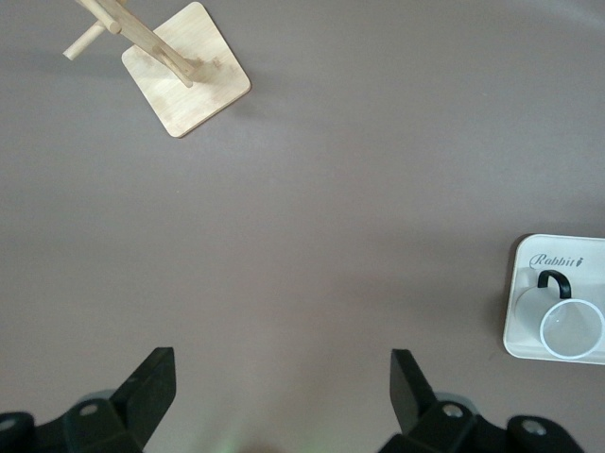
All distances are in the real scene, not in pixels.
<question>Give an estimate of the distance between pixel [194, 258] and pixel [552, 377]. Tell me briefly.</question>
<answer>Pixel [552, 377] lies at a distance from pixel [194, 258] of about 675mm.</answer>
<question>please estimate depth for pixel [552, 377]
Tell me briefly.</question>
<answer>The distance from the camera to pixel [552, 377] is 651mm.</answer>
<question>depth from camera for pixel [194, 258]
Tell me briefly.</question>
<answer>Measured from the camera, pixel [194, 258] is 650mm away.</answer>
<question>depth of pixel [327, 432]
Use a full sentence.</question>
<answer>Relative to the camera, pixel [327, 432] sits at a depth of 686mm.</answer>
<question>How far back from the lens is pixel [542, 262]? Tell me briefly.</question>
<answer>From the viewpoint of this photo, pixel [542, 262] is 621mm away.</answer>
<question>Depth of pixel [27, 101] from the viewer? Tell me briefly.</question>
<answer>The z-distance from the camera to pixel [27, 101] is 625mm.</answer>
